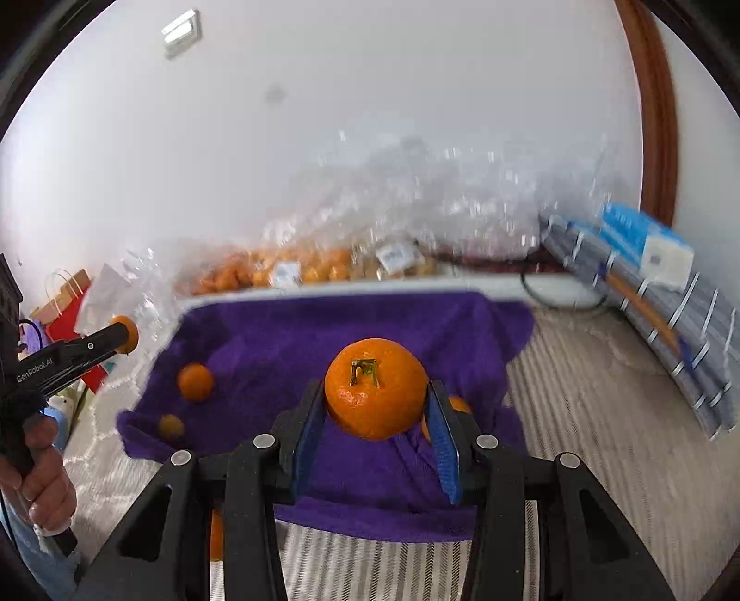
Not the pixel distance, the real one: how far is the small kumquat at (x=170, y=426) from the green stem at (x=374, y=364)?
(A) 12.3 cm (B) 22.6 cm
(B) 22.6 cm
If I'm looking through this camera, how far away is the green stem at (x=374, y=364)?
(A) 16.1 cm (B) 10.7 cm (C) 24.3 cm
(B) 10.7 cm
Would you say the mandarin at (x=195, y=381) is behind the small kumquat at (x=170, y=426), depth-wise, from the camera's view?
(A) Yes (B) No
(A) Yes
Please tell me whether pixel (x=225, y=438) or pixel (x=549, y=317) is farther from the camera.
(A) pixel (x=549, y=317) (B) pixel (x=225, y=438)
(A) pixel (x=549, y=317)
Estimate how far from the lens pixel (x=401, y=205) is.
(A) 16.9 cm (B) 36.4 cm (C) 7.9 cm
(B) 36.4 cm
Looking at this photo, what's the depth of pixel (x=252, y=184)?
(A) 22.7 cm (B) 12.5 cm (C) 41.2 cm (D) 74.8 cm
(C) 41.2 cm
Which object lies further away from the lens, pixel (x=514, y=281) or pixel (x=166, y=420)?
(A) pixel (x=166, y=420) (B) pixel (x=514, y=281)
(B) pixel (x=514, y=281)
